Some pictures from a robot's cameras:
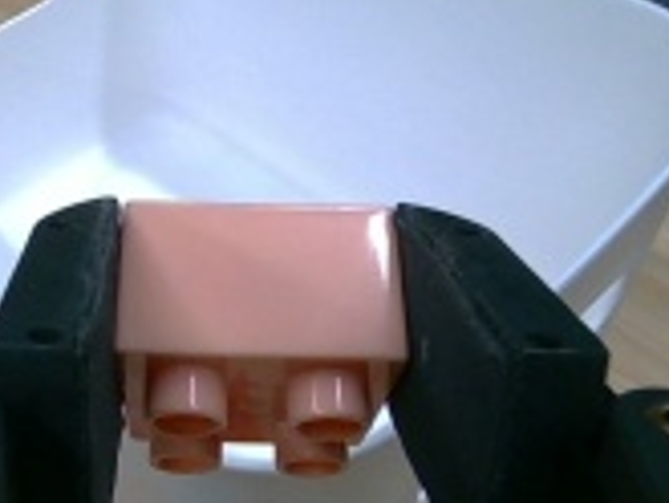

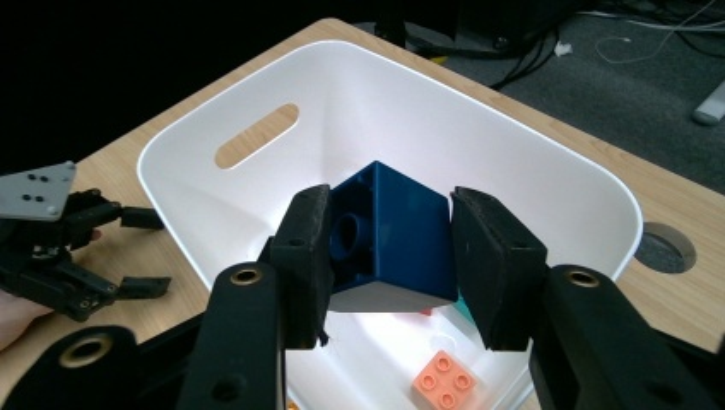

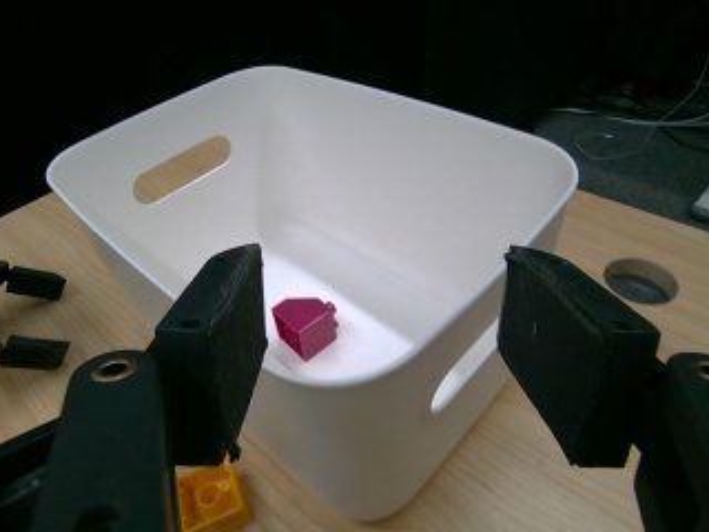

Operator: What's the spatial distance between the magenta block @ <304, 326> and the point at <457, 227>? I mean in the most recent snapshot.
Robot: about 11.9 centimeters
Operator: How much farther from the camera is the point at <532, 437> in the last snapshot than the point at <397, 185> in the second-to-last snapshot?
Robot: 17.9 centimeters
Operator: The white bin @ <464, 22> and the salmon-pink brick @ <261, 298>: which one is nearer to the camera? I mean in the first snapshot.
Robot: the salmon-pink brick
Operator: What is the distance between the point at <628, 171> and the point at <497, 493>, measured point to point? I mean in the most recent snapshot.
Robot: about 160.9 centimeters
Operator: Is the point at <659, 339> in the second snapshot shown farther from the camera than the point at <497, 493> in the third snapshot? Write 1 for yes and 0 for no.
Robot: 0
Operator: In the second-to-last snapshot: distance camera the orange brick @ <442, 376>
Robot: about 25.5 centimeters
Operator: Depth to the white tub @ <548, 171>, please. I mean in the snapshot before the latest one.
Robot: about 21.4 centimeters
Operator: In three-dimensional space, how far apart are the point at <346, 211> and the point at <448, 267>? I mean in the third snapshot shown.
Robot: about 9.8 centimeters
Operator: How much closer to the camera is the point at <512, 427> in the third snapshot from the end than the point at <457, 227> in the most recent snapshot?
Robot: 23.6 centimeters
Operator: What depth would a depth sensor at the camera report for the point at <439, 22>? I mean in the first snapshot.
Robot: about 30.2 centimeters
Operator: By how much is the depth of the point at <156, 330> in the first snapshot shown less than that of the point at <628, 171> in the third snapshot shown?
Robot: 148.5 centimeters
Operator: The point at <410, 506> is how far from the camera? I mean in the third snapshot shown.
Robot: about 26.1 centimeters
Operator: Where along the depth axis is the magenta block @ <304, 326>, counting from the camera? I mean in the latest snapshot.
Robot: about 31.4 centimeters
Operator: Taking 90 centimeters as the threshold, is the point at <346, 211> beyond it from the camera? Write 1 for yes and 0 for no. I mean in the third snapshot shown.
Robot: 0
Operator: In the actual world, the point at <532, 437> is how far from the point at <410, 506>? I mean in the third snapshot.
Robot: about 8.3 centimeters
